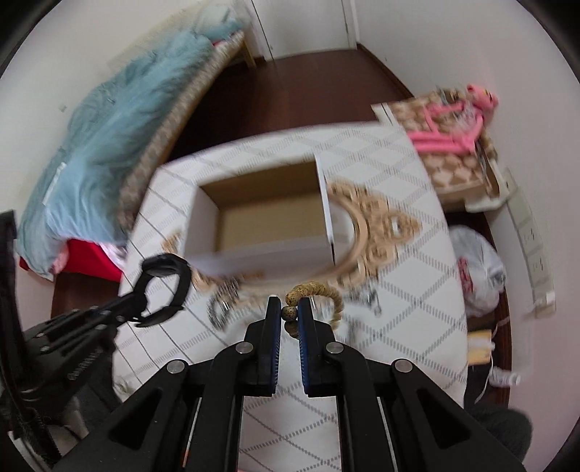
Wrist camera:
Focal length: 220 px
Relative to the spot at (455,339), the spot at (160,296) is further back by 12 cm.
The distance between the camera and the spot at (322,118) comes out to 108 cm.
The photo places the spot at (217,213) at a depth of 35 cm.
